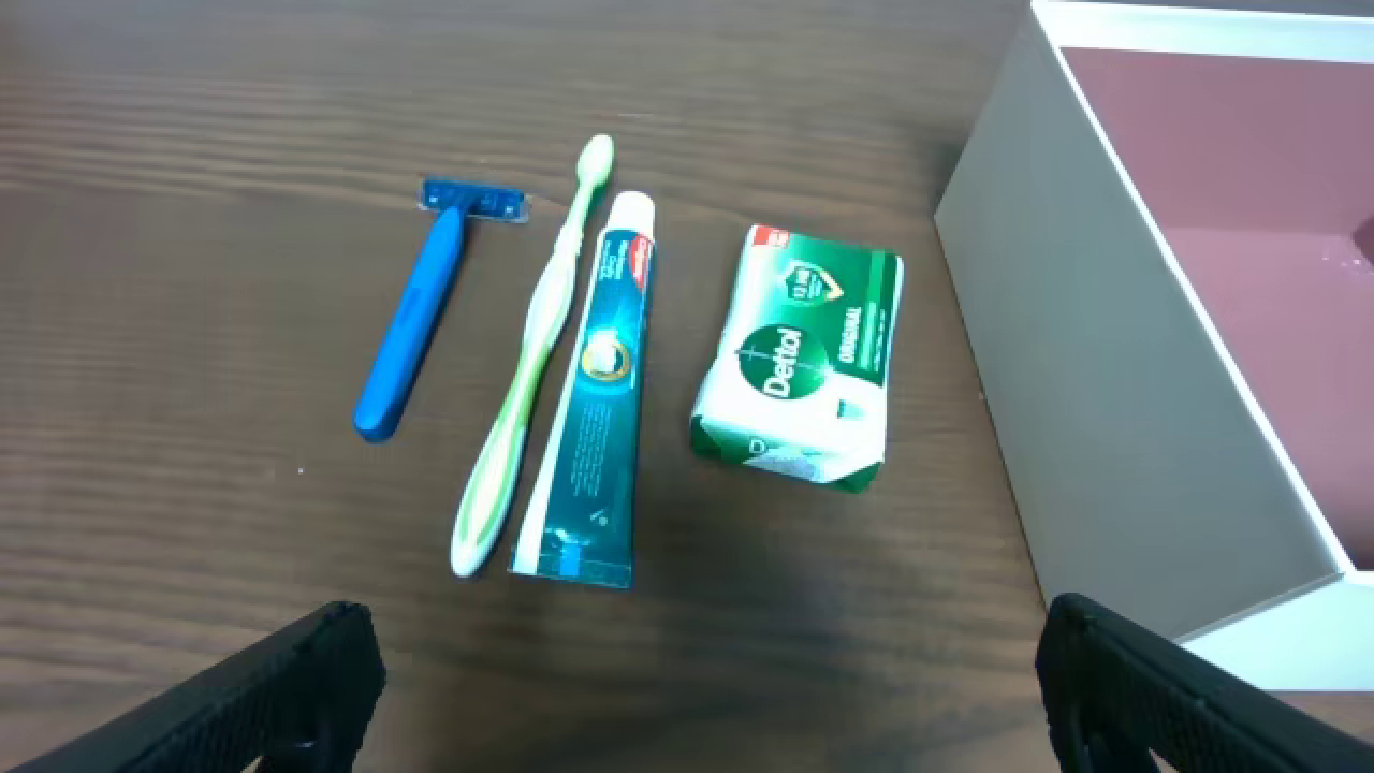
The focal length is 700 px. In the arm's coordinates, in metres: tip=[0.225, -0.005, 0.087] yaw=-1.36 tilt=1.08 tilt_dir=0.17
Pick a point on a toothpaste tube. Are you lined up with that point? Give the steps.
Toothpaste tube: pixel (574, 529)
Spot straight below the gripper: (659, 748)
Gap right in the picture: about -0.026 m
Gap up in the picture: about 0.055 m
Picture right, in the arm's axes = (cos(yaw), sin(yaw)) = (cos(-1.36), sin(-1.36)) = (0.209, -0.978)
Picture up, in the arm's axes = (-sin(yaw), cos(yaw)) = (0.978, 0.209)
Move = gap right * picture right + gap up * picture up = -0.026 * (0.209, -0.978) + 0.055 * (0.978, 0.209) = (0.048, 0.037) m
Goal = tip + move = (0.225, -0.005) + (0.048, 0.037) = (0.273, 0.032) m
Distance to move = sqrt(0.048^2 + 0.037^2) = 0.061 m
Lined up (within 0.02 m)? 0.061 >= 0.02, so no
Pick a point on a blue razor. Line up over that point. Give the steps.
Blue razor: pixel (460, 200)
Spot straight below the gripper: (659, 748)
Gap right in the picture: about -0.085 m
Gap up in the picture: about 0.190 m
Picture right, in the arm's axes = (cos(yaw), sin(yaw)) = (cos(-1.36), sin(-1.36)) = (0.209, -0.978)
Picture up, in the arm's axes = (-sin(yaw), cos(yaw)) = (0.978, 0.209)
Move = gap right * picture right + gap up * picture up = -0.085 * (0.209, -0.978) + 0.190 * (0.978, 0.209) = (0.168, 0.123) m
Goal = tip + move = (0.225, -0.005) + (0.168, 0.123) = (0.393, 0.118) m
Distance to move = sqrt(0.168^2 + 0.123^2) = 0.208 m
Lined up already (within 0.02 m)? 0.208 >= 0.02, so no
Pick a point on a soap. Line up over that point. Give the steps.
Soap: pixel (788, 411)
Spot straight below the gripper: (659, 748)
Gap right in the picture: about 0.033 m
Gap up in the picture: about 0.085 m
Picture right, in the arm's axes = (cos(yaw), sin(yaw)) = (cos(-1.36), sin(-1.36)) = (0.209, -0.978)
Picture up, in the arm's axes = (-sin(yaw), cos(yaw)) = (0.978, 0.209)
Move = gap right * picture right + gap up * picture up = 0.033 * (0.209, -0.978) + 0.085 * (0.978, 0.209) = (0.090, -0.015) m
Goal = tip + move = (0.225, -0.005) + (0.090, -0.015) = (0.315, -0.020) m
Distance to move = sqrt(0.090^2 + (-0.015)^2) = 0.091 m
Lined up already (within 0.02 m)? 0.091 >= 0.02, so no
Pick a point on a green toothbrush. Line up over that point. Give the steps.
Green toothbrush: pixel (484, 505)
Spot straight below the gripper: (659, 748)
Gap right in the picture: about -0.054 m
Gap up in the picture: about 0.061 m
Picture right, in the arm's axes = (cos(yaw), sin(yaw)) = (cos(-1.36), sin(-1.36)) = (0.209, -0.978)
Picture up, in the arm's axes = (-sin(yaw), cos(yaw)) = (0.978, 0.209)
Move = gap right * picture right + gap up * picture up = -0.054 * (0.209, -0.978) + 0.061 * (0.978, 0.209) = (0.048, 0.066) m
Goal = tip + move = (0.225, -0.005) + (0.048, 0.066) = (0.273, 0.061) m
Distance to move = sqrt(0.048^2 + 0.066^2) = 0.082 m
Lined up already (within 0.02 m)? 0.082 >= 0.02, so no
